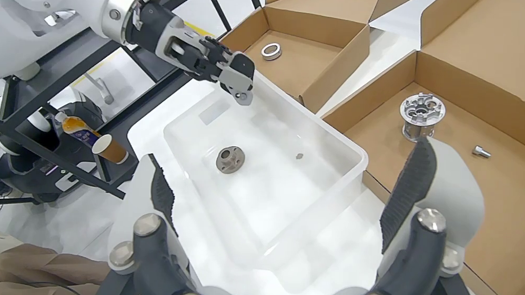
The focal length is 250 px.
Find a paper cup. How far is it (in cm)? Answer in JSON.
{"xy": [105, 146], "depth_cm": 83.6}
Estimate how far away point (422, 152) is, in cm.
9.0
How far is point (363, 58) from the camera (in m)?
0.520
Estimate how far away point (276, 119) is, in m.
0.495
